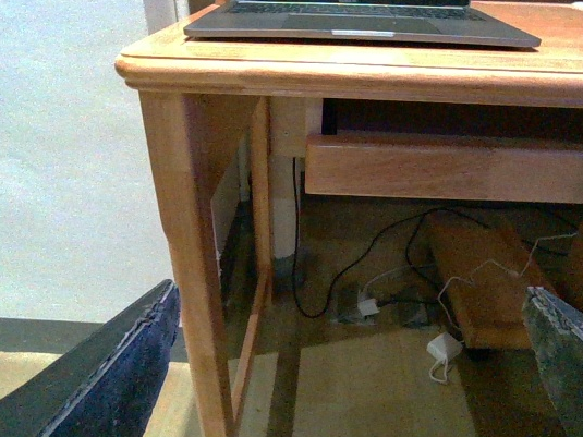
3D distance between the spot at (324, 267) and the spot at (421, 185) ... 0.97 m
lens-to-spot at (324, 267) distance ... 1.32 m
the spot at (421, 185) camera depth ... 0.36 m
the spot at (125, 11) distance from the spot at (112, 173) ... 0.25 m
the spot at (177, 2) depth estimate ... 0.64 m
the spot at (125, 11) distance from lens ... 0.58 m
